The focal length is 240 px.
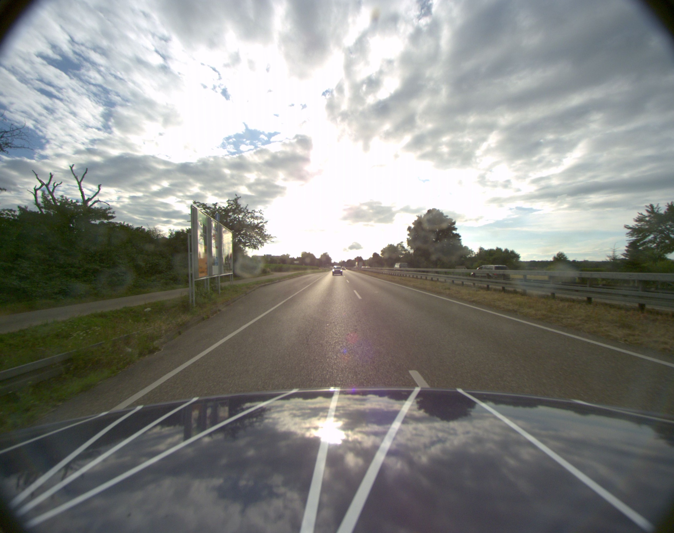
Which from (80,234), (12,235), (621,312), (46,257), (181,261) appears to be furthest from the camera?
(181,261)

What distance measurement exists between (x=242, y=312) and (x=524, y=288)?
1170 cm

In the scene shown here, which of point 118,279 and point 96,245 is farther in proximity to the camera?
point 96,245

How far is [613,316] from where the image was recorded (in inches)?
259

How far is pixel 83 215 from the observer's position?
1432 centimetres

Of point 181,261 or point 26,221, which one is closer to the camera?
point 26,221

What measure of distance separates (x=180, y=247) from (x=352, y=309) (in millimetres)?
22701

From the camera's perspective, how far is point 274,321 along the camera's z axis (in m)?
7.46

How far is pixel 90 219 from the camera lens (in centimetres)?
1468

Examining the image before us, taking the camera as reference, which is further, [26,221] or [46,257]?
[26,221]

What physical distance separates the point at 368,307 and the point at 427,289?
6621mm

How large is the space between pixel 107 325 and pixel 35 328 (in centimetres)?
172

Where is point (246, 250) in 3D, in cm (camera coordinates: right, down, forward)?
(-1555, -315, 4004)

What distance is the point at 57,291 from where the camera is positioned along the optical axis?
10.4 meters

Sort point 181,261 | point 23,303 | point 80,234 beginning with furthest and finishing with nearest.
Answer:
point 181,261, point 80,234, point 23,303

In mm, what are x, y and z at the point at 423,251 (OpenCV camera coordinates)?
(16868, -3535, 47001)

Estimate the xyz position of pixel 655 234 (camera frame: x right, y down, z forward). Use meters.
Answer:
(56.76, -6.20, 42.35)

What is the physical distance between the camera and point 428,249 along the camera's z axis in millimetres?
46688

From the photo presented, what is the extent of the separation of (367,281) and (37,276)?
21.2m

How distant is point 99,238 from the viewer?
14361mm

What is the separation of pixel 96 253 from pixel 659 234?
3095 inches

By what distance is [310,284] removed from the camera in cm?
2241

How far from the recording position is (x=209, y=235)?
11099 mm
